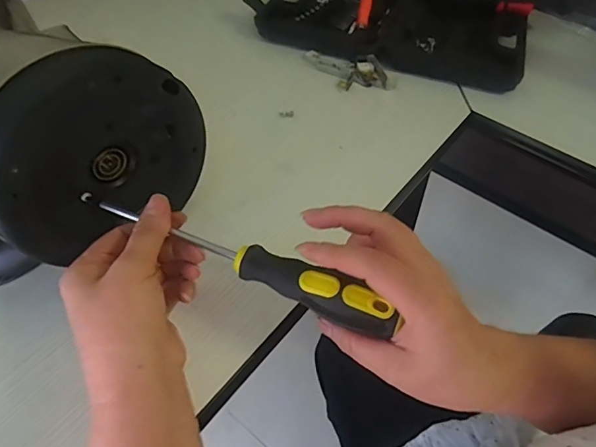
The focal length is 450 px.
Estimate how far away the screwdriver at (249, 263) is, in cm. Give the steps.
Opposite edges: (98, 202), (389, 341)
Actual size across the view ≈ 19.9 cm
Apparent size = √((389 − 98)² + (341 − 202)²) = 322 px
Distance = focal length × actual size / apparent size = 450 × 19.9 / 322 = 27.8 cm
